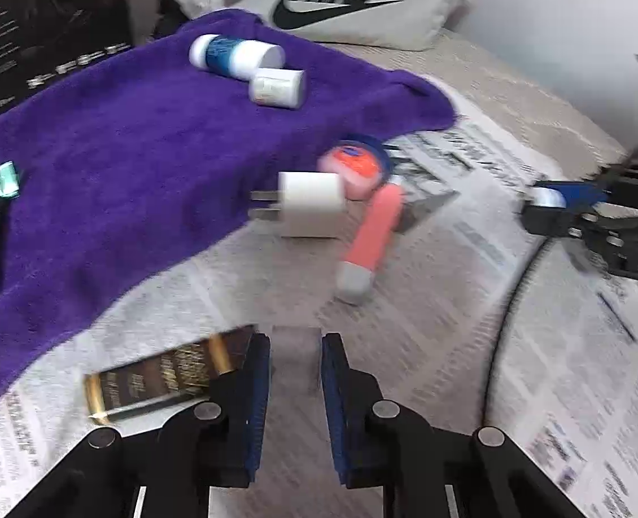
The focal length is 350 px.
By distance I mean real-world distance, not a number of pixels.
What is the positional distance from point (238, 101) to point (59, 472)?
253 millimetres

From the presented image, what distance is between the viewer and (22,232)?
0.154 m

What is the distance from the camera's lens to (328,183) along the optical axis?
16.5 centimetres

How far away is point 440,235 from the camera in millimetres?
185

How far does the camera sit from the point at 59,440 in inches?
3.99

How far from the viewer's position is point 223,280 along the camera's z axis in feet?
0.515

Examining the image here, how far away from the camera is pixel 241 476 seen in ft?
0.211

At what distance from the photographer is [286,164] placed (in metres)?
0.174

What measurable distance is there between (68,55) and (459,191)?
1.344 feet

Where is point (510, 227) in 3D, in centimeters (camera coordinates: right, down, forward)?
(12.0, -2.0, 19.4)

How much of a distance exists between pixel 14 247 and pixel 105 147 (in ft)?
0.314

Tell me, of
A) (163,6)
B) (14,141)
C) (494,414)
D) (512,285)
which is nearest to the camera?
(494,414)

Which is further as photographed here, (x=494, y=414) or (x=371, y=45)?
(x=371, y=45)

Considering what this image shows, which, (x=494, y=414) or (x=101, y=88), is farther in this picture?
(x=101, y=88)

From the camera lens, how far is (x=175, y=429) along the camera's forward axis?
6.8 centimetres

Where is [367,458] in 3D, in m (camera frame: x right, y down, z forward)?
(0.011, 0.044, 0.068)

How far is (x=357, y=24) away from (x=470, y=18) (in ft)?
1.301

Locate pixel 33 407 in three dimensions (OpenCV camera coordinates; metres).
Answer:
(-0.128, 0.069, 0.107)

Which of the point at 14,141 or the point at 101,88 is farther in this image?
the point at 101,88

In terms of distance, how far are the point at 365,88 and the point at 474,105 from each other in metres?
0.137

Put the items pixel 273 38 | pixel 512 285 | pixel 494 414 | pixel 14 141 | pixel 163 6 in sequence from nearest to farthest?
pixel 494 414
pixel 512 285
pixel 14 141
pixel 273 38
pixel 163 6

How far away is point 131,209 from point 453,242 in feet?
0.531

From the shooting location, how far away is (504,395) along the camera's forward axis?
13.1cm
